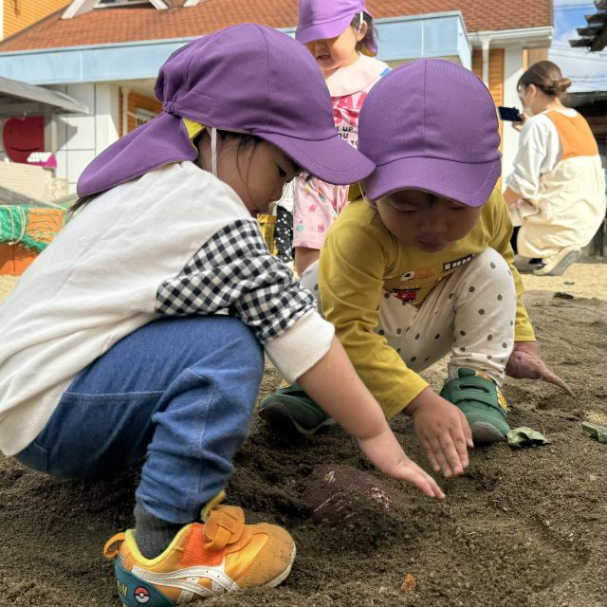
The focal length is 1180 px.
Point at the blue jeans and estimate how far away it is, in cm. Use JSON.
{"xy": [159, 413], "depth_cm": 105.4}
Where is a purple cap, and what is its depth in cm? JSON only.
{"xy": [234, 103], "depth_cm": 110.5}
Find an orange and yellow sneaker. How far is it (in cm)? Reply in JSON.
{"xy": [202, 561], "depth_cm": 104.7}
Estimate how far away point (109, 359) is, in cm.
107.1
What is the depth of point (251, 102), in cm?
110.6
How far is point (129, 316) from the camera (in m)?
1.08
